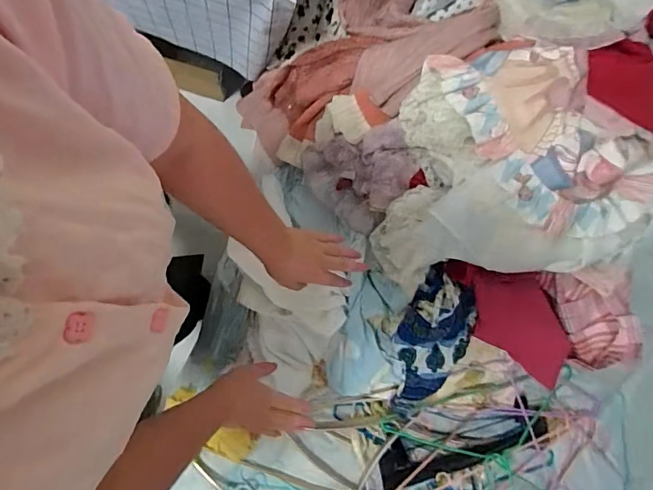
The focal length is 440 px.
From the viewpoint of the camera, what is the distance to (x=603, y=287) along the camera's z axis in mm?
805

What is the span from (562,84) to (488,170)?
154 mm

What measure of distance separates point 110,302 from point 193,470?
66.4cm

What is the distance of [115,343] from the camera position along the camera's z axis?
25.9 cm

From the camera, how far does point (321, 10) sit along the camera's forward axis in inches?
32.64

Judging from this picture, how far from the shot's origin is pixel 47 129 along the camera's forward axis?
201mm

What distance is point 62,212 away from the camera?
0.687ft

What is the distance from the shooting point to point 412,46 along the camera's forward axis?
72.8 centimetres

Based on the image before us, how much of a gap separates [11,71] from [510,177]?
63.6 cm

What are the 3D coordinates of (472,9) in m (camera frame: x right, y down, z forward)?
(0.234, -0.382, 0.729)

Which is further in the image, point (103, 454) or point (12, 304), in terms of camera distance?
point (103, 454)

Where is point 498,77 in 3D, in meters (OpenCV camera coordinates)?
(0.256, -0.252, 0.680)

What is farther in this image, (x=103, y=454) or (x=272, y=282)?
(x=272, y=282)

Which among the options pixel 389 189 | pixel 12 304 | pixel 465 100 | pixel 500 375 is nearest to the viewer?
pixel 12 304

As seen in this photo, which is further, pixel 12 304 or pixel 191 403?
pixel 191 403

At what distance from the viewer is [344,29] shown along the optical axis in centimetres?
82.5

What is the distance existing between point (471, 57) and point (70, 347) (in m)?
0.701

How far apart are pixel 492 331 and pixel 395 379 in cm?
18.3

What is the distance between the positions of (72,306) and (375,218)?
0.580m

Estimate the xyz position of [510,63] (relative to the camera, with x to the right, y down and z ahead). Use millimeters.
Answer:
(273, -272, 680)

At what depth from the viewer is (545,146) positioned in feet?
2.150

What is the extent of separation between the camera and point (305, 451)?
841mm

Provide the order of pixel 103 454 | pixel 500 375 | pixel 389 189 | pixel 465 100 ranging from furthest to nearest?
pixel 500 375 > pixel 389 189 > pixel 465 100 > pixel 103 454
